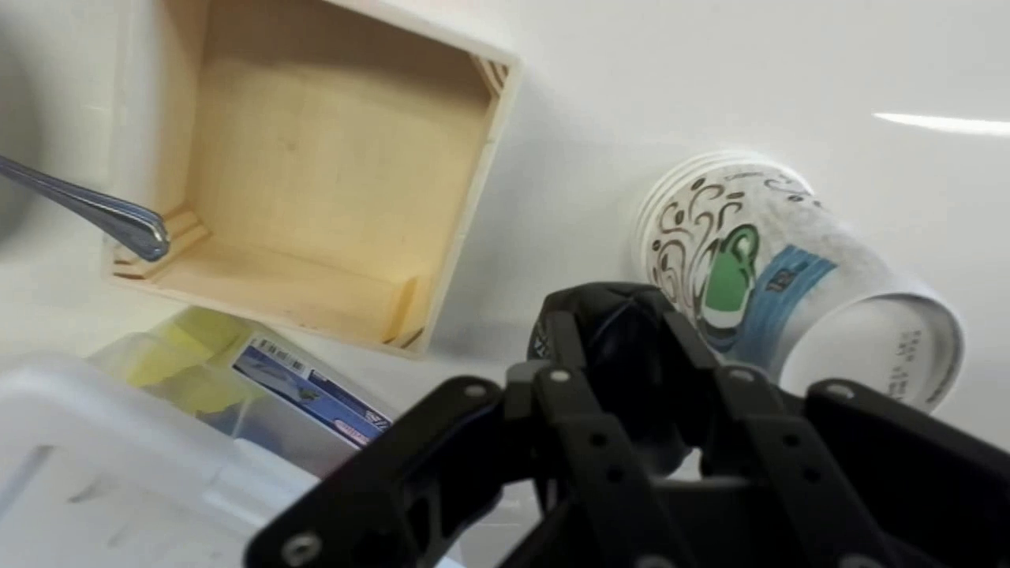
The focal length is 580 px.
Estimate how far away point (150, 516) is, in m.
0.21
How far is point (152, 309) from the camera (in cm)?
30.4
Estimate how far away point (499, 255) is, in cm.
30.3
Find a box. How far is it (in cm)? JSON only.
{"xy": [313, 109], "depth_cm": 26.5}
